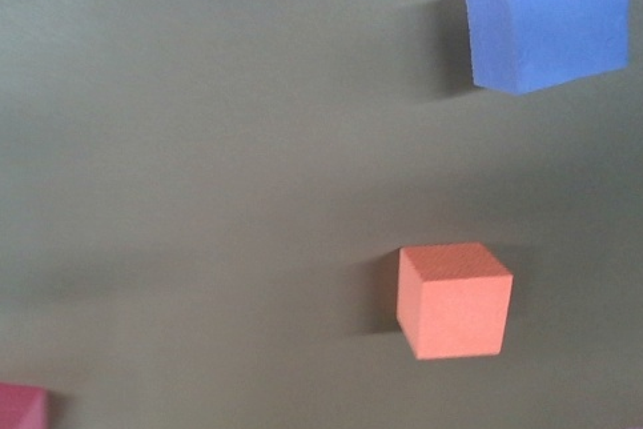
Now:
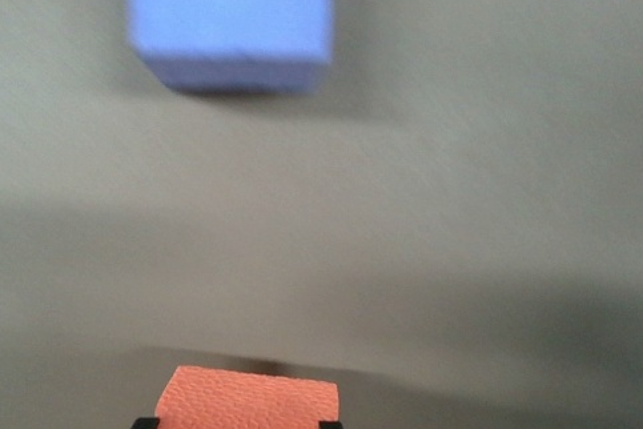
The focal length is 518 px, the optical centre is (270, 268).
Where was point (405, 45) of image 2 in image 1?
[629, 17]
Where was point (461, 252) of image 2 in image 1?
out of view
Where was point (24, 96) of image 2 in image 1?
[388, 120]
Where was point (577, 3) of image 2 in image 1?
out of view
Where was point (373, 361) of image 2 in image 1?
[614, 215]
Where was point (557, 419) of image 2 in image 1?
out of view
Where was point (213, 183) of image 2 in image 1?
[510, 139]
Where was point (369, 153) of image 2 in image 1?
[607, 93]
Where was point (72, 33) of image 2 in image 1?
[413, 73]
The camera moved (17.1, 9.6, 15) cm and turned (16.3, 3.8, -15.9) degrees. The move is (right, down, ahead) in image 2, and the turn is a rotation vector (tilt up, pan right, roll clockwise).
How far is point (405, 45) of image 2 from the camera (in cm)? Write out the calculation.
Same point in image 1: (629, 17)
Lens distortion: small
Corrected for the turn = (629, 17) rotated by (-16.3, -3.8, 15.9) degrees = (590, 275)
Disparity in y = 275 - 45 = 230 px
Pixels from centre = 275 - 268 = 7 px
Depth = (focal length * move down - pixels from centre * move ahead) / disparity = (518 * 9.6 - 7 * 15) / 230 = (4972.8 - 105) / 230 = 4867.8 / 230 = 21.2 cm
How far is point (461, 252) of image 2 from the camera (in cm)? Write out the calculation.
Same point in image 1: out of view, so can't triangulate
Depth ~ 22.5 cm
